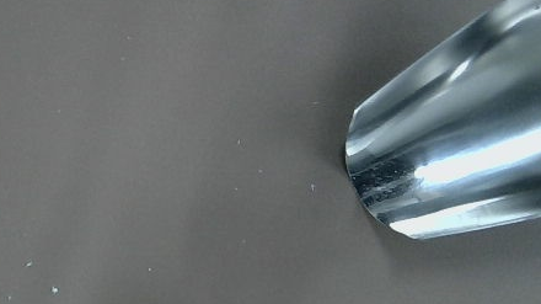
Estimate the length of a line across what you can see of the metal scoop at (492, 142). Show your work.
Actual size: about 9.4 cm
Edge pixels: (469, 24), (508, 221)
Size in pixels = sqrt((508 - 469)^2 + (221 - 24)^2) = 201 px
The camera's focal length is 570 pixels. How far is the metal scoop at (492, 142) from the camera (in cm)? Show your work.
Distance from the camera = focal length * actual size / size in pixels = 570 * 9.4 / 201 = 26.7 cm
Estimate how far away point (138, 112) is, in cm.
30.3
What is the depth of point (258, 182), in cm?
29.1
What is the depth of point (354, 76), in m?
0.291
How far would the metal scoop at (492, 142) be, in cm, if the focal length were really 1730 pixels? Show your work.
Distance from the camera = focal length * actual size / size in pixels = 1730 * 9.4 / 201 = 80.9 cm
